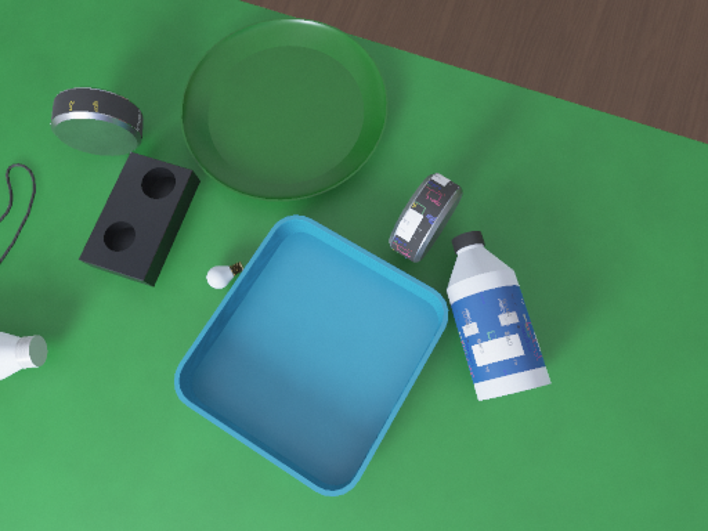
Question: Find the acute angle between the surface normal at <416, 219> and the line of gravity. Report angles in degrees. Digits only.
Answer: 28

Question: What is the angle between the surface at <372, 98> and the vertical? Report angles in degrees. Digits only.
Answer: 63

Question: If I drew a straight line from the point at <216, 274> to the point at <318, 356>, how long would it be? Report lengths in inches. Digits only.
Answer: 5.1

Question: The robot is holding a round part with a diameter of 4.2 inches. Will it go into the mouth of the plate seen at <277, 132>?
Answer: yes

